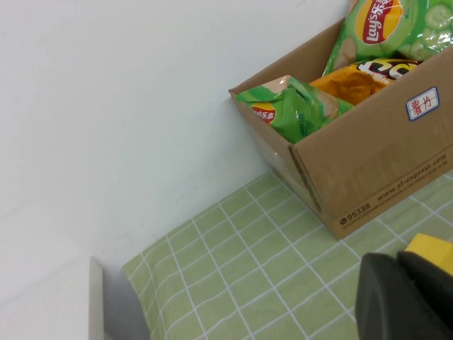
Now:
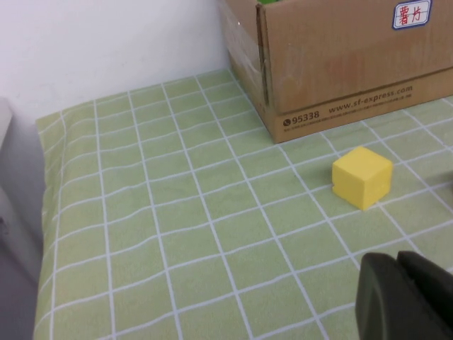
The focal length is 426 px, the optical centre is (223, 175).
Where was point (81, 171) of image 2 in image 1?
[178, 312]
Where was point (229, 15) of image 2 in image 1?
[262, 141]
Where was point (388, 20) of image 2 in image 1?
[403, 116]
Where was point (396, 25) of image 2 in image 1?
[412, 117]
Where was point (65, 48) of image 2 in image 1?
[132, 202]
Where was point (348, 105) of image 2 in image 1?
[393, 188]
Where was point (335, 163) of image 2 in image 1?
hidden
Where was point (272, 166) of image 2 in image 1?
[344, 264]
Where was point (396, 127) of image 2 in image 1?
[445, 195]
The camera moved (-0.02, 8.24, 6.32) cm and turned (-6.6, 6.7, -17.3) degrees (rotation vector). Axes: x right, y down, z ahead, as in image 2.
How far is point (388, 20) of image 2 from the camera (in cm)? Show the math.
In image 1: (403, 116)
Lens distortion: small
With the camera's turn undone = (403, 116) rotated by (6.6, -6.7, 17.3) degrees = (366, 117)
Shift in y = 117 − 20 = 97 px
Pixels from centre = 117 − 175 = -58 px
Depth = (focal length × move down − pixels from centre × move ahead) ÷ shift = (426 × 8.24 − (-58) × 6.32) ÷ 97 = (3510.24 − (-366.56)) ÷ 97 = 3876.8 ÷ 97 = 40.0 cm
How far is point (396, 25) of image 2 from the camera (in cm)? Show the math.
In image 1: (412, 117)
Lens distortion: small
With the camera's turn undone = (412, 117) rotated by (6.6, -6.7, 17.3) degrees = (373, 121)
Shift in y = 121 − 25 = 96 px
Pixels from centre = 121 − 175 = -54 px
Depth = (focal length × move down − pixels from centre × move ahead) ÷ shift = (426 × 8.24 − (-54) × 6.32) ÷ 96 = (3510.24 − (-341.28)) ÷ 96 = 3851.52 ÷ 96 = 40.1 cm
